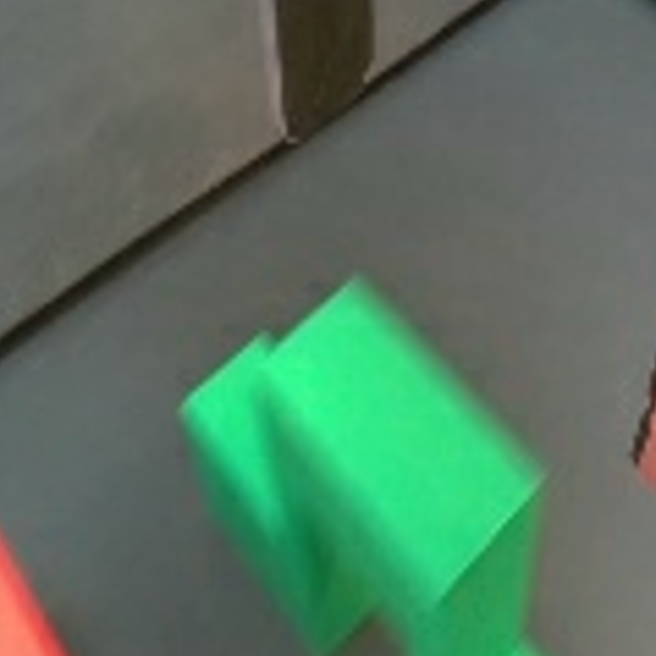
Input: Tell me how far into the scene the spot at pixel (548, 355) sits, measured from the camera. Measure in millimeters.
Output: 321 mm
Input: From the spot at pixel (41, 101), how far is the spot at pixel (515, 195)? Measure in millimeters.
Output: 189 mm
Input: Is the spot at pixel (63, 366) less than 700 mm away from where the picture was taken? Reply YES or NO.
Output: YES
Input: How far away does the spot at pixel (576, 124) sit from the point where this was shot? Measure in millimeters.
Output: 388 mm
